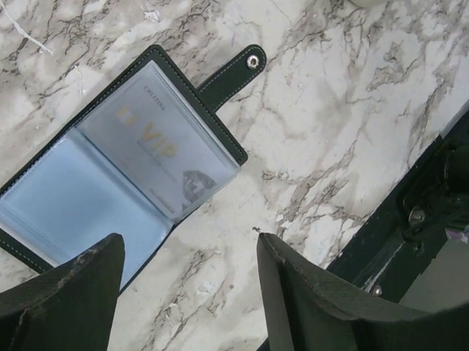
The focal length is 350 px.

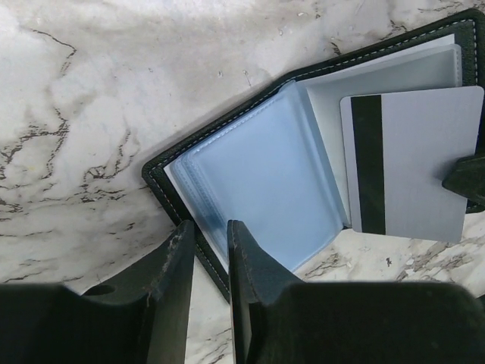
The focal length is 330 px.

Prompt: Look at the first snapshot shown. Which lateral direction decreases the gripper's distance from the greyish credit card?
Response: Left

